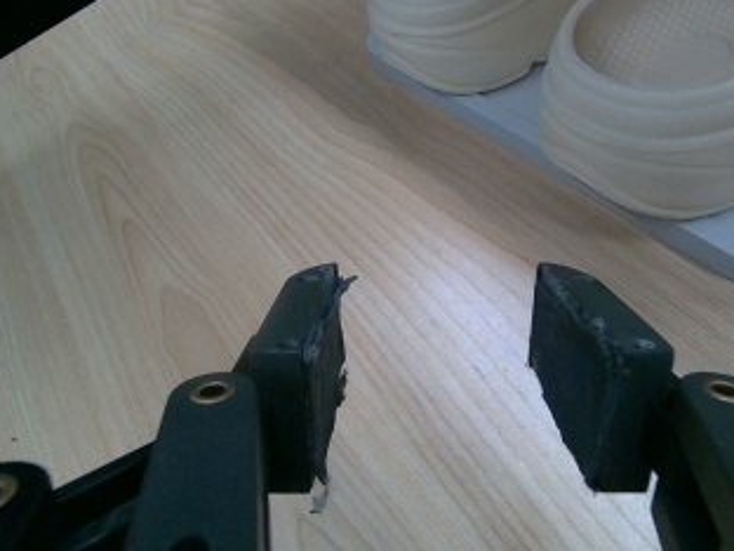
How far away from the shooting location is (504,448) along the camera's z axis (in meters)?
0.168

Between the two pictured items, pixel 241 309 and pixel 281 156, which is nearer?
pixel 241 309

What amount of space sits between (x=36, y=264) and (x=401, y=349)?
212 mm

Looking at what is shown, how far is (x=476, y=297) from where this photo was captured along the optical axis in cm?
20.0

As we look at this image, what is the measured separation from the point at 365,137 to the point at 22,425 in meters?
0.205

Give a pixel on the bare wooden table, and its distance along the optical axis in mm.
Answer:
(111,231), 281 mm

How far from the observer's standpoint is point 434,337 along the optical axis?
196mm

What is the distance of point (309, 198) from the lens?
0.253m

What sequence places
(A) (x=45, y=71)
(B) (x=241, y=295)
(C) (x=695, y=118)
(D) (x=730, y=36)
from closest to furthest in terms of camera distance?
1. (C) (x=695, y=118)
2. (D) (x=730, y=36)
3. (B) (x=241, y=295)
4. (A) (x=45, y=71)

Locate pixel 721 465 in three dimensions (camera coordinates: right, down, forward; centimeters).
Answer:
(3.9, 2.1, 5.4)

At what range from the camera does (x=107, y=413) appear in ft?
0.726

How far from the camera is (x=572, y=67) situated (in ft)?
0.534

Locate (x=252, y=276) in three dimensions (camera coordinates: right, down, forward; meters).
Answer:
(-0.052, 0.001, 0.237)

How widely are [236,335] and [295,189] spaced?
0.262 feet

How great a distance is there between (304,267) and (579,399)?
165 mm

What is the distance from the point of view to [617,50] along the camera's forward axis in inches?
7.33

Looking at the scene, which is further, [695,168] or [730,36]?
[730,36]

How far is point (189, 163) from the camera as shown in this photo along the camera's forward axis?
0.960ft
